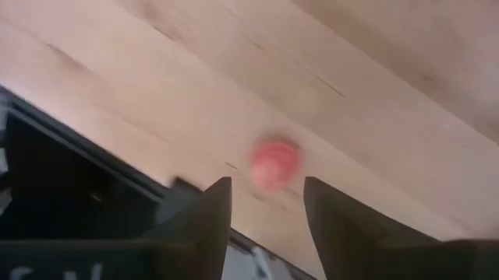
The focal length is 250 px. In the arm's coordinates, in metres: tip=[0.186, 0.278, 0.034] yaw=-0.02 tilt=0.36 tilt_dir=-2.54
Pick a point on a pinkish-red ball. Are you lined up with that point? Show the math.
Pinkish-red ball: at (275, 164)
Spot straight below the gripper: (291, 128)
Gap right in the image ≈ -0.006 m
Gap up in the image ≈ -0.017 m
Image right, in the arm's axes = (cos(yaw), sin(yaw)) = (cos(-0.02), sin(-0.02)) = (1.000, -0.020)
Image up, in the arm's axes = (-sin(yaw), cos(yaw)) = (0.020, 1.000)
Move = gap right * image right + gap up * image up = -0.006 * (1.000, -0.020) + (-0.017) * (0.020, 1.000) = (-0.006, -0.017) m
Goal = tip + move = (0.186, 0.278) + (-0.006, -0.017) = (0.180, 0.261) m
Length of the move = sqrt((-0.006)^2 + (-0.017)^2) = 0.018 m
Lined up (within 0.02 m)? 0.018 < 0.02, so yes
